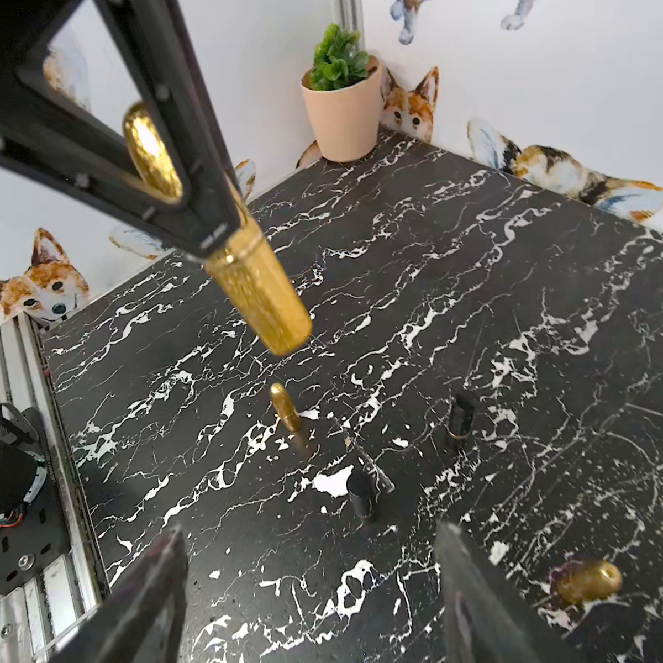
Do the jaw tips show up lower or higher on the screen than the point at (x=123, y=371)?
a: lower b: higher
a
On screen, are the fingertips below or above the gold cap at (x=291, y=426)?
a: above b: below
b
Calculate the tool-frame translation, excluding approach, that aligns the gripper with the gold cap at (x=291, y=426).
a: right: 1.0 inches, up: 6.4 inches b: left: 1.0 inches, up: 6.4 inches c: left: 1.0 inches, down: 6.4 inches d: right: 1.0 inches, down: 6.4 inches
c
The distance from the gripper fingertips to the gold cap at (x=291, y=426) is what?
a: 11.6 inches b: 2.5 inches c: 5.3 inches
a
